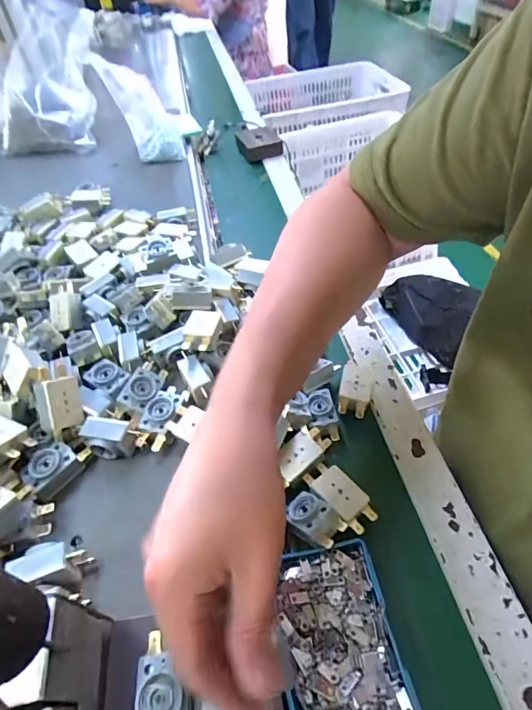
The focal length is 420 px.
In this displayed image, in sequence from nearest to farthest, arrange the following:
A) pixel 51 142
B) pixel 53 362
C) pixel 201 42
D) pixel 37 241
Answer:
pixel 53 362 < pixel 37 241 < pixel 51 142 < pixel 201 42

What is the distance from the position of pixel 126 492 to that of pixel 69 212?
15.41 inches

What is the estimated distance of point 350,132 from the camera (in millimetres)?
1229

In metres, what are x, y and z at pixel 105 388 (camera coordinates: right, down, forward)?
(-0.139, 0.029, 0.365)

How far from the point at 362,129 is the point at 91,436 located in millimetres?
1256

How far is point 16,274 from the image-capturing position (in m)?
0.47

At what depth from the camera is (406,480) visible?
1.101ft

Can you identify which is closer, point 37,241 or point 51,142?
point 37,241

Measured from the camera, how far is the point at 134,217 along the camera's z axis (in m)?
0.52

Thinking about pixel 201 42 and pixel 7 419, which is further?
pixel 201 42

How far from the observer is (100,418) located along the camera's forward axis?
336 millimetres

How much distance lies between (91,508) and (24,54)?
755mm

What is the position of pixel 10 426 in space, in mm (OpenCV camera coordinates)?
(-194, 54, 323)

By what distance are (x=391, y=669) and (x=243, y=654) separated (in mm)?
115

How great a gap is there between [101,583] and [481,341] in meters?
0.32

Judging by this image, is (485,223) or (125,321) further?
(125,321)

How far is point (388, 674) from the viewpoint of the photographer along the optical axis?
248 millimetres

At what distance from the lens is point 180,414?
13.43 inches

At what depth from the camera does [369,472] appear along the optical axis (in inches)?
13.40

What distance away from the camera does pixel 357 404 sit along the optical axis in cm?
37.2

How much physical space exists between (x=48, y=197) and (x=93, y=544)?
0.42 metres

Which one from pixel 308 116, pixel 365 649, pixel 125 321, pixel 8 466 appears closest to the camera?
pixel 365 649

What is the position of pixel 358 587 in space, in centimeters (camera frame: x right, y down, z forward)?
(6.0, 15.1, 27.5)
